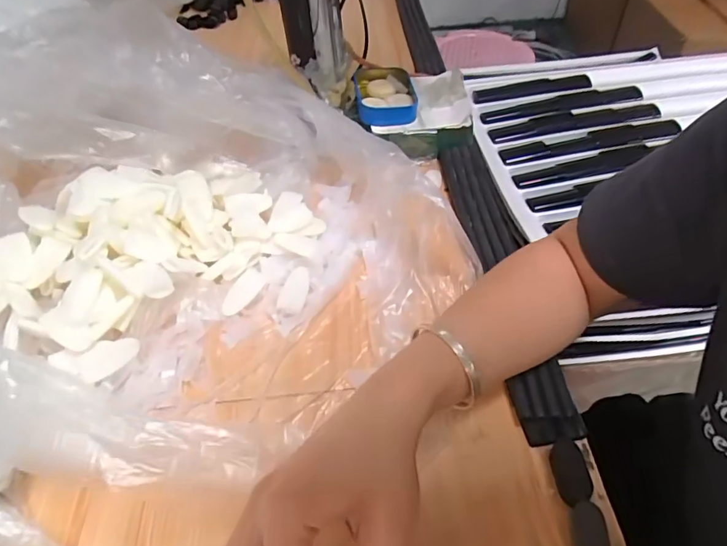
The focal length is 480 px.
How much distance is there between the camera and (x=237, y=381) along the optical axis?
1.272ft

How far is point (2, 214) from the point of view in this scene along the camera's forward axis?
1.389ft

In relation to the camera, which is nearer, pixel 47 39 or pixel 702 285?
pixel 702 285

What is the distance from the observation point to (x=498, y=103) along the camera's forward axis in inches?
25.58

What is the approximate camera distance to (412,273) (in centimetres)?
41.4

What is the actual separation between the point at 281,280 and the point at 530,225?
273 mm

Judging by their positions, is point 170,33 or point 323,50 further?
point 323,50

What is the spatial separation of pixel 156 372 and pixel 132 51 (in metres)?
0.286

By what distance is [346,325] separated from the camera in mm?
412

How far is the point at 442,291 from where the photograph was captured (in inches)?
16.02

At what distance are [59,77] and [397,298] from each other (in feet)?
1.250

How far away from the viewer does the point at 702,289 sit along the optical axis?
29.4 cm

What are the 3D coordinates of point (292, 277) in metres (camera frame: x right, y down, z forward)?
(-0.062, 0.002, 0.431)

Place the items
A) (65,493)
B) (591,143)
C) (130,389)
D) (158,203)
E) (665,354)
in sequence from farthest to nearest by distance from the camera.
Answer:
(665,354) > (591,143) > (158,203) > (130,389) > (65,493)

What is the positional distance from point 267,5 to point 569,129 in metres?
0.665

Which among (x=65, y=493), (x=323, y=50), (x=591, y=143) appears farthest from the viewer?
(x=591, y=143)

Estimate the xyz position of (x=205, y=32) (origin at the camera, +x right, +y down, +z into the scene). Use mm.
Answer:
(-285, -436, 846)

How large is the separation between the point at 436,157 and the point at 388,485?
0.417 meters

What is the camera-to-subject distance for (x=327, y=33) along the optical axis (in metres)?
0.494

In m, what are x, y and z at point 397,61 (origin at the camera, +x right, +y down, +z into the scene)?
(0.058, -0.358, 0.773)

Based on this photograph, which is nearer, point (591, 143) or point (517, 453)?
point (517, 453)

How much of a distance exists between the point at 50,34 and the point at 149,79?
0.105 meters

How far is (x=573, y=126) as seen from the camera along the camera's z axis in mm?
613
